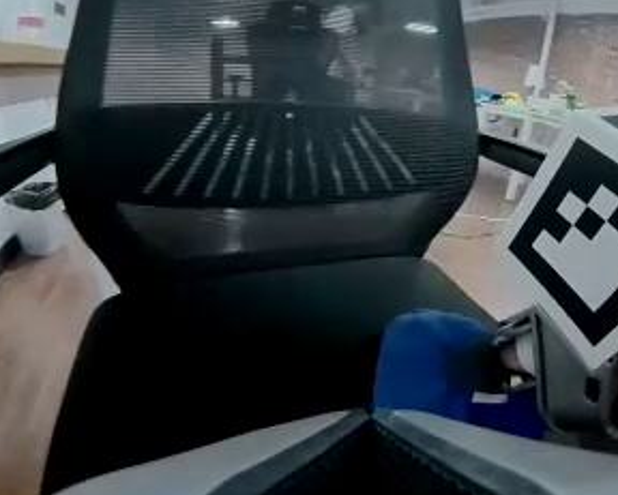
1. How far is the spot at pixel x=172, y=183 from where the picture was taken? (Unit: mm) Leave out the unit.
339
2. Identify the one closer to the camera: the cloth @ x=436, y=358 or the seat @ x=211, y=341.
cloth
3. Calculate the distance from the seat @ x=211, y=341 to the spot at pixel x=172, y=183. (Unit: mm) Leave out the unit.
172
